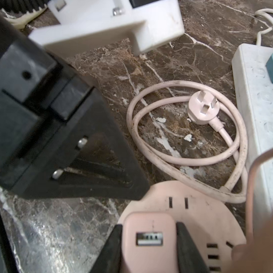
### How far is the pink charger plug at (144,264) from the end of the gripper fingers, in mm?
~22 mm

